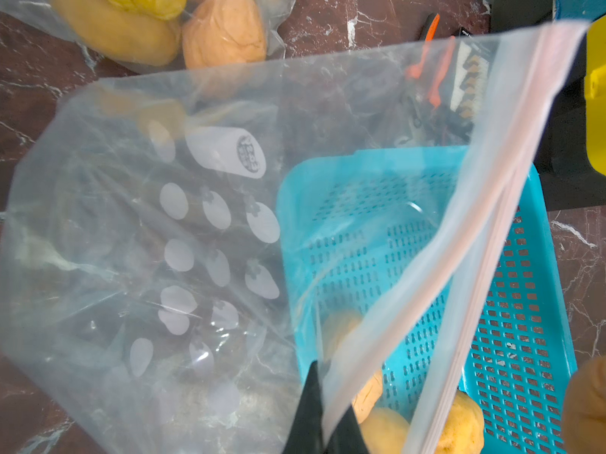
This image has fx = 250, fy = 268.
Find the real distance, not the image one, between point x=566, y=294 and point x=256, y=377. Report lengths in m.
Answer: 0.498 m
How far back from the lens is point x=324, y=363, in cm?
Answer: 9.1 cm
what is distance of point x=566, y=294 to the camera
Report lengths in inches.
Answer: 15.0 in
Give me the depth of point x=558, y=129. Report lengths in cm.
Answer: 24.7 cm
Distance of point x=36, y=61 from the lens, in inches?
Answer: 9.0 in
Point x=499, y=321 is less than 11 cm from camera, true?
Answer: no
